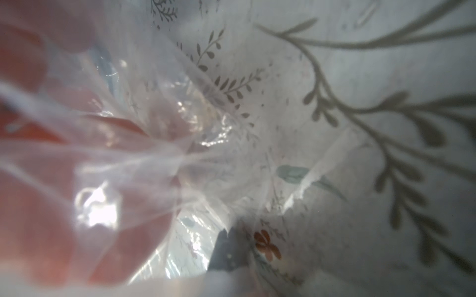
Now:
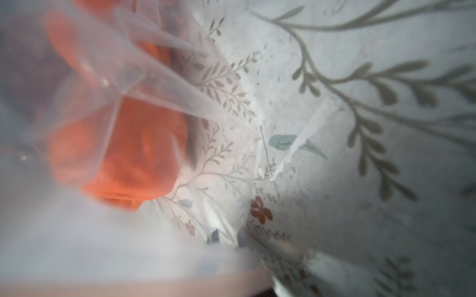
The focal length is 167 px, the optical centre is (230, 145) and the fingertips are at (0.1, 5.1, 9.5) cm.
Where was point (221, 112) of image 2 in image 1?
[222, 133]
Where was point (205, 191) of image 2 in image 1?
[207, 214]
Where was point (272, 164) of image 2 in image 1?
[280, 197]
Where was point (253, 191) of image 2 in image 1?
[258, 223]
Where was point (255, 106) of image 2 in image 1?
[260, 130]
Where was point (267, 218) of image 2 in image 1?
[275, 256]
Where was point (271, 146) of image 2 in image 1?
[279, 177]
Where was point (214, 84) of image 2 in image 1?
[214, 101]
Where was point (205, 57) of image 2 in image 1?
[205, 71]
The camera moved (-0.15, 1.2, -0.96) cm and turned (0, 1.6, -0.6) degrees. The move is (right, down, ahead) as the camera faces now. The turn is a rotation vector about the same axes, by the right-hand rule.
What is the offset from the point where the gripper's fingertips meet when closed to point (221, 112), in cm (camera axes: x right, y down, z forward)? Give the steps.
Same point in image 1: (222, 133)
Lens distortion: small, but non-square pixels can throw off triangulation
Depth by eye ≈ 10.2 cm
Right of the camera = (x − centre x) × depth ÷ focal length = (221 − 230) × 10.2 ÷ 167 = -0.5 cm
Down from the camera = (y − centre y) × depth ÷ focal length = (112 − 145) × 10.2 ÷ 167 = -2.0 cm
From the fingertips = (right, down, depth) − fingertips = (-0.5, -2.0, 10.2) − (0.1, 5.1, 9.5) = (-0.6, -7.1, 0.7) cm
Is that point where the fingertips would close? no
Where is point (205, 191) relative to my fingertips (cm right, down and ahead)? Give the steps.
Same point in image 1: (207, 214)
Lens distortion: small
Without the rotation = (207, 214) rotated by (0, -1.6, 0.6) degrees = (202, 214)
Parallax in y = 214 − 191 = 23 px
Pixels from centre = 214 − 145 = 69 px
Depth = (focal length × move down − pixels from centre × move ahead) ÷ parallax = (167 × 1.2 − 69 × (-0.96)) ÷ 23 = (200.4 − (-66.24)) ÷ 23 = 266.64 ÷ 23 = 11.6 cm
Right of the camera ≈ -1.7 cm
Down from the camera ≈ 2.9 cm
From the fingertips = (right, down, depth) − fingertips = (-1.7, 2.9, 11.6) − (0.1, 5.1, 9.5) = (-1.8, -2.2, 2.1) cm
Is that point where the fingertips would close? no
